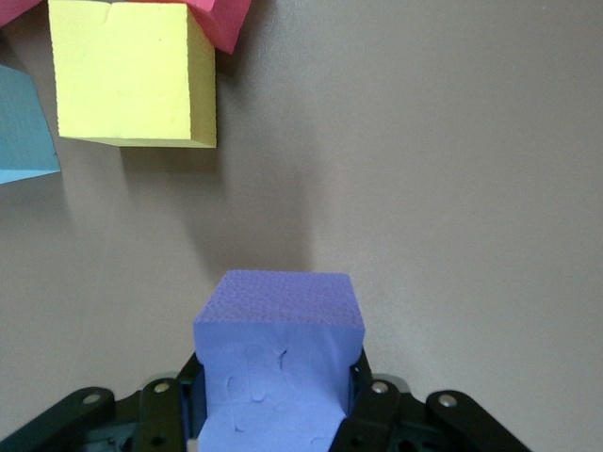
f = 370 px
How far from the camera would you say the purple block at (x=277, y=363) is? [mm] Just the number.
127

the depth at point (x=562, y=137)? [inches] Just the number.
9.3

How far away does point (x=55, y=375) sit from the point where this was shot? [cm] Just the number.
25.3

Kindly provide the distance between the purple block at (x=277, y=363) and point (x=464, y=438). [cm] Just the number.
6.1

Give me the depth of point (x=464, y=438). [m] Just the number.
0.092

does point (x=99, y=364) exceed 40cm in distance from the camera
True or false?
False.

